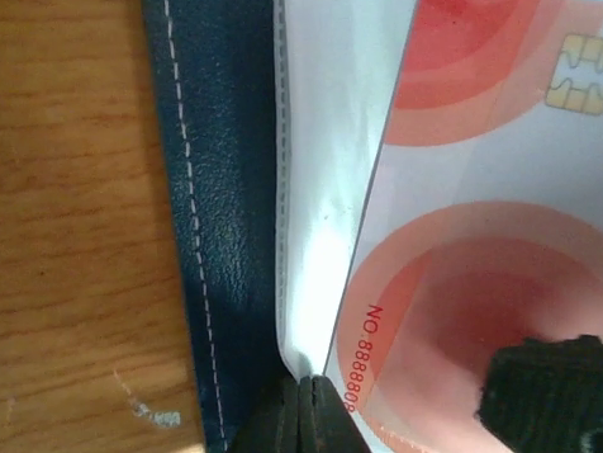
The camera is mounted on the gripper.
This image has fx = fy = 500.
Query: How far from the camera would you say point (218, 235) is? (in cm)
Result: 8.5 cm
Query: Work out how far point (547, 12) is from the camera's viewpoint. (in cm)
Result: 8.2 cm
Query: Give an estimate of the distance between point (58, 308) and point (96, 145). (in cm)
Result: 2.7 cm
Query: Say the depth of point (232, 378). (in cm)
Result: 9.2 cm
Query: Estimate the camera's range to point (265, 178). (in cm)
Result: 8.6 cm
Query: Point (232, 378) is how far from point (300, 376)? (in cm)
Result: 1.3 cm
